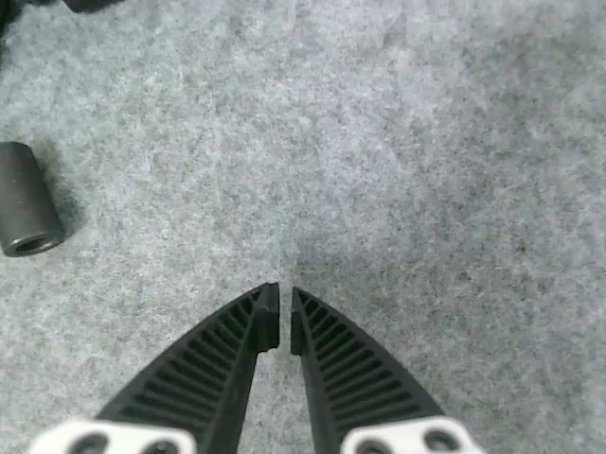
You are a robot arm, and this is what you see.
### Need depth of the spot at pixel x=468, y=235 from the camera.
5.4 in

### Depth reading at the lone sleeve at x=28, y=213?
5.3 in

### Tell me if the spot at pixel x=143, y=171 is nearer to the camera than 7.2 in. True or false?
True

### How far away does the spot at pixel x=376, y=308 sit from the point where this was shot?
5.3 in

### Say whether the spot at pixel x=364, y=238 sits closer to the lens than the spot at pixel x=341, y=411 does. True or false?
False

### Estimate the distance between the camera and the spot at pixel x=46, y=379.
5.5 in

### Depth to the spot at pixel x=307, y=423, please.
5.2 in

